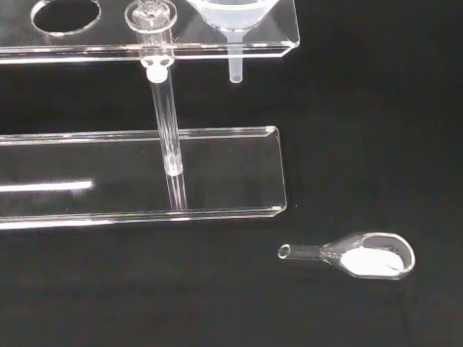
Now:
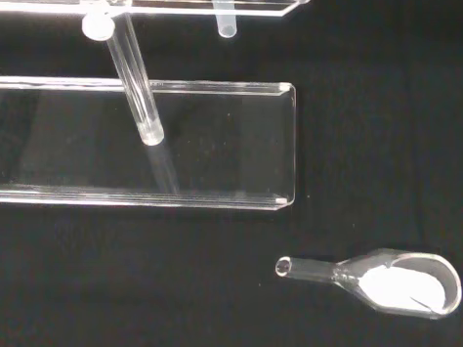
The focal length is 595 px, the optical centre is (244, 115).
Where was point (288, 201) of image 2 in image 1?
[282, 208]
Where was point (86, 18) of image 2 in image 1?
[148, 68]
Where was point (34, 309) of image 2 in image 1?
[96, 298]
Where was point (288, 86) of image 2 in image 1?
[273, 128]
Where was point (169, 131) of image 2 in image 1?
[186, 166]
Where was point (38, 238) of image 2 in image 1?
[93, 249]
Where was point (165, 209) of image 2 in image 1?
[189, 221]
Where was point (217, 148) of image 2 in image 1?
[224, 175]
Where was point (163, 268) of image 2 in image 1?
[192, 262]
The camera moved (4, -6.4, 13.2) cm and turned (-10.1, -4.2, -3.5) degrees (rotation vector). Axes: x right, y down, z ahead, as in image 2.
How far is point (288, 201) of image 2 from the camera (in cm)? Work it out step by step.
In image 1: (282, 208)
Lens distortion: small
With the camera's turn undone = (282, 208) rotated by (10.1, 4.2, 3.5) degrees = (323, 106)
Shift in y = 106 - 201 = -95 px
Pixels from centre = 106 - 115 = -9 px
Depth = (focal length * move down - pixels from centre * move ahead) / shift = (595 * (-6.4) - (-9) * 13.2) / (-95) = (-3808 - (-118.8)) / (-95) = -3689.2 / (-95) = 38.8 cm
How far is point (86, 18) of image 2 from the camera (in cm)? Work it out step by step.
In image 1: (148, 68)
Lens distortion: small
With the camera's turn undone = (148, 68) rotated by (10.1, 4.2, 3.5) degrees = (196, -44)
Shift in x = 196 - 86 = 110 px
Pixels from centre = 196 - 244 = -48 px
Depth = (focal length * move right - pixels from centre * move ahead) / shift = (595 * 4 - (-48) * 13.2) / 110 = (2380 - (-633.6)) / 110 = 3013.6 / 110 = 27.4 cm
